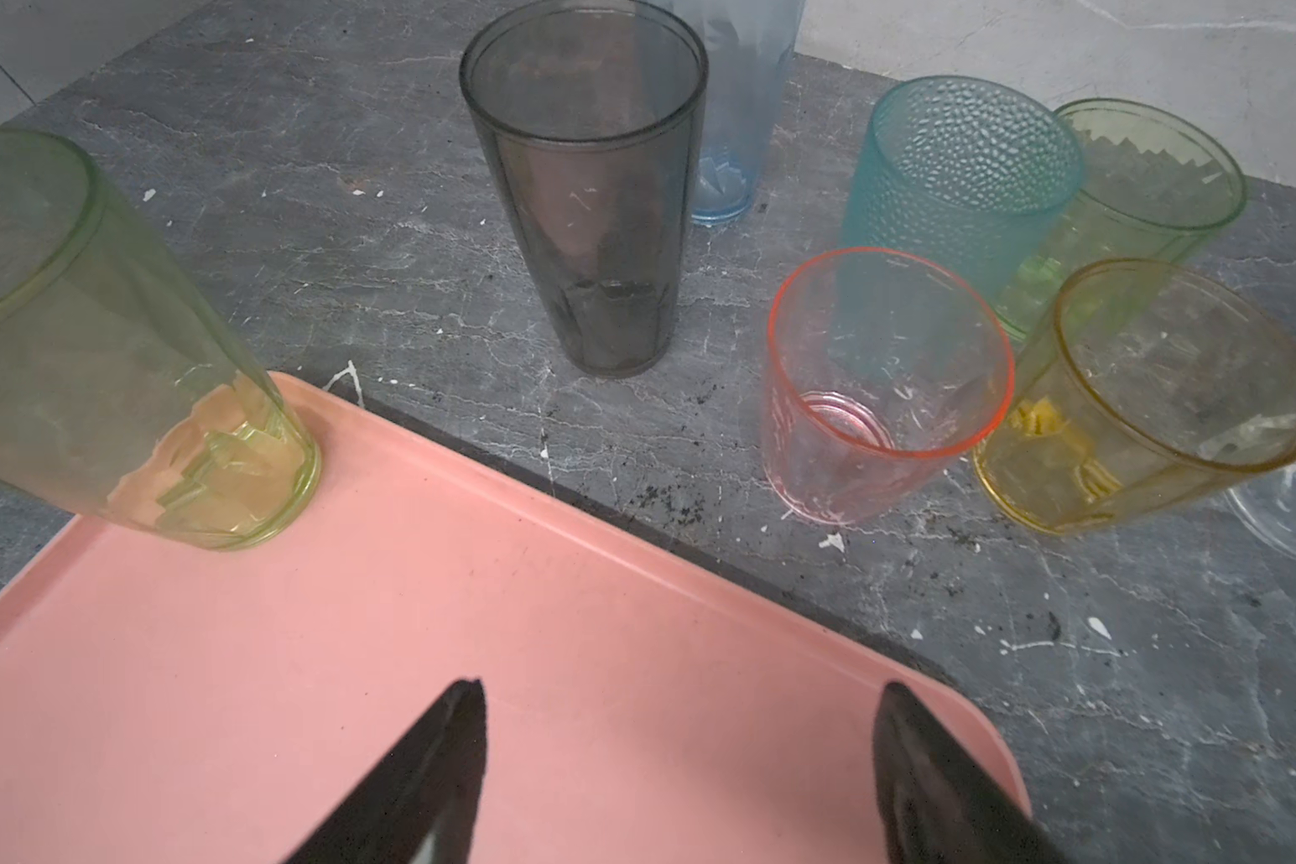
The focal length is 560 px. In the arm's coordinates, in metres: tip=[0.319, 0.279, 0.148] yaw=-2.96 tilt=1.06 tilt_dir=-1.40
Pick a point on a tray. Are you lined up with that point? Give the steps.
Tray: pixel (259, 664)
Going straight down, the gripper lands at: (665, 751)
Error right in the image ≈ -0.158 m
Error up in the image ≈ 0.028 m
Image right, in the arm's axes = (cos(yaw), sin(yaw)) = (cos(-2.96), sin(-2.96)) = (-0.984, -0.181)
Image up, in the arm's axes = (-sin(yaw), cos(yaw)) = (0.181, -0.984)
Move = error right * image right + error up * image up = -0.158 * (-0.984, -0.181) + 0.028 * (0.181, -0.984) = (0.161, 0.001) m
New position = tip + move = (0.319, 0.279) + (0.161, 0.001) = (0.480, 0.280) m
Distance to move = sqrt(0.161^2 + 0.001^2) = 0.161 m
Lined up (within 0.02 m)? 0.161 >= 0.02, so no
